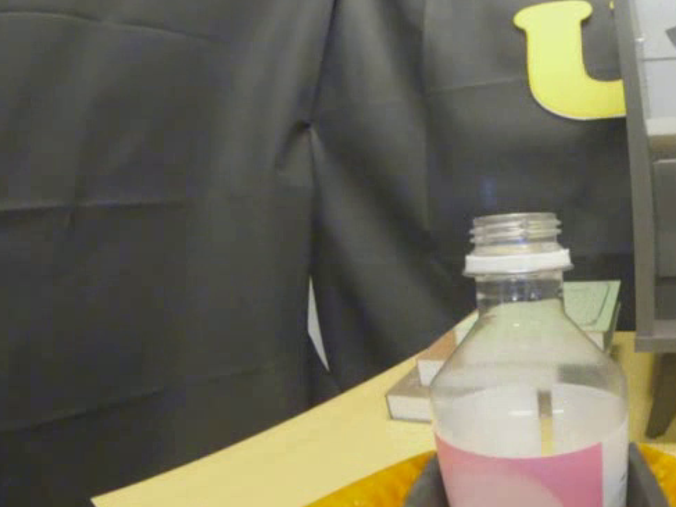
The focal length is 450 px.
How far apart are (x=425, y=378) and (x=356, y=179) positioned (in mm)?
638

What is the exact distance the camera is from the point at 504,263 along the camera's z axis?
0.367 ft

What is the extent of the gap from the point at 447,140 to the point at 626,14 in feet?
2.066

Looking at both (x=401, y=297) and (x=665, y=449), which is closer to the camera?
(x=665, y=449)

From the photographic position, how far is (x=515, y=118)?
80.7 cm

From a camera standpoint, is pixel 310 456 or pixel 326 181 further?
pixel 326 181

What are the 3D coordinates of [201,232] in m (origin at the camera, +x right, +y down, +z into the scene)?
(-0.299, -0.044, 0.924)

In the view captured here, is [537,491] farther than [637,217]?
No

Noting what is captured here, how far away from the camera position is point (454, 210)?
0.930 metres

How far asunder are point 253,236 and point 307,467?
64.1 cm

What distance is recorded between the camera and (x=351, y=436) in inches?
20.28

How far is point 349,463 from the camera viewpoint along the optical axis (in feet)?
1.477

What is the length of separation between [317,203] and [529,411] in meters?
1.041

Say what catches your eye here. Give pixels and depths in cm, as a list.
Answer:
- bottle (529,468): 9.4 cm

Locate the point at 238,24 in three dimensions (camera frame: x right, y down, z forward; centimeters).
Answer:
(-31.0, -59.5, 94.8)

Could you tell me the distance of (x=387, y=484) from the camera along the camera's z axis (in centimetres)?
12.1

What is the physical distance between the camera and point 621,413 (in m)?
0.096

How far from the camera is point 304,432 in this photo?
0.543 meters
